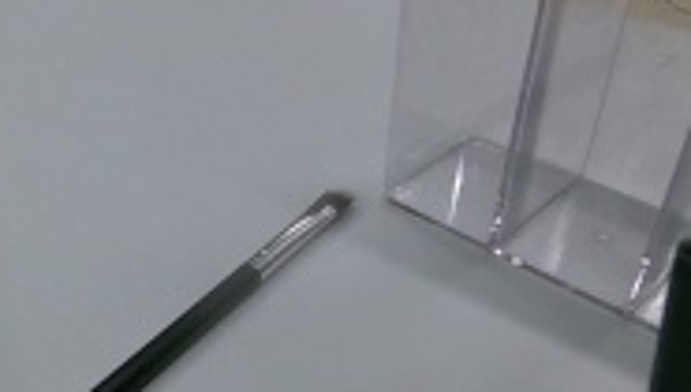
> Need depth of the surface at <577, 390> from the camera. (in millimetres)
210 mm.
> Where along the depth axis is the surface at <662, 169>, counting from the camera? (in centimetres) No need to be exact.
21 cm.
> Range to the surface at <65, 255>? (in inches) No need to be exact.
9 in.
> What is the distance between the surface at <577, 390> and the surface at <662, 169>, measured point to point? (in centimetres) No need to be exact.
6 cm.
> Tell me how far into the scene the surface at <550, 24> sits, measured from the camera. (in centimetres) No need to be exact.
21 cm.
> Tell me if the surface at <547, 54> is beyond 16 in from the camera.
No.
